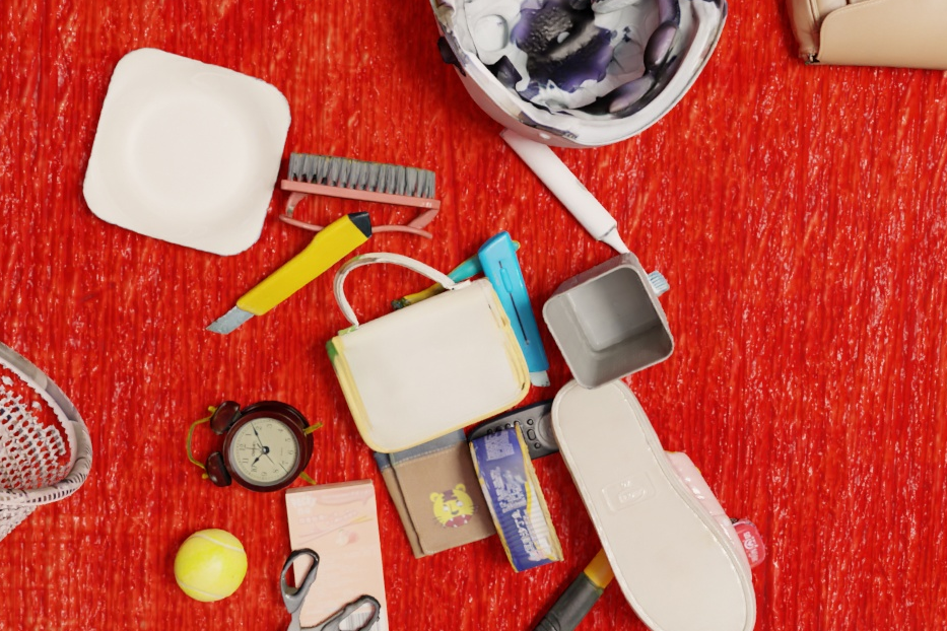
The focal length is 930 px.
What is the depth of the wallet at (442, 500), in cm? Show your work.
Edge pixels: (419, 444), (452, 547)
Actual size across the view ≈ 10.3 cm
Size in the image = √((452 - 419)² + (547 - 444)²) = 108 px
Distance from the camera = focal length × actual size / size in the image = 930 × 10.3 / 108 = 88.7 cm
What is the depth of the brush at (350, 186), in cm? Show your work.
Edge pixels: (280, 188), (440, 206)
Actual size across the view ≈ 14.7 cm
Size in the image = √((440 - 280)² + (206 - 188)²) = 161 px
Distance from the camera = focal length × actual size / size in the image = 930 × 14.7 / 161 = 84.9 cm
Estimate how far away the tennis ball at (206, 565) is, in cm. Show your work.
Edge pixels: (173, 565), (247, 565)
Actual size across the view ≈ 6.8 cm
Size in the image = 247 - 173 = 74 px
Distance from the camera = focal length × actual size / size in the image = 930 × 6.8 / 74 = 85.5 cm
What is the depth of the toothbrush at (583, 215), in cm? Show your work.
Edge pixels: (512, 130), (661, 294)
Actual size across the view ≈ 21.1 cm
Size in the image = √((661 - 512)² + (294 - 130)²) = 222 px
Distance from the camera = focal length × actual size / size in the image = 930 × 21.1 / 222 = 88.4 cm
